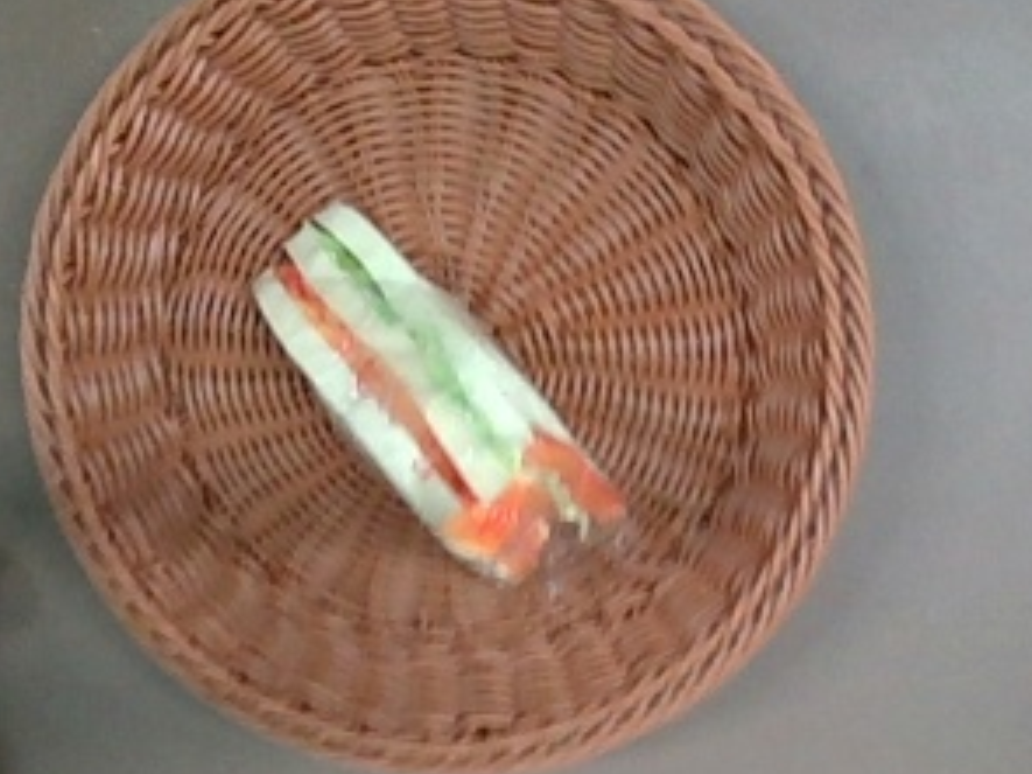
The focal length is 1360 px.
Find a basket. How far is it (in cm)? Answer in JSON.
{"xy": [578, 152], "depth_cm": 49.3}
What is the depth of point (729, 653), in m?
0.482
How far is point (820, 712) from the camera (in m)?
0.541
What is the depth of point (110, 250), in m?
0.479
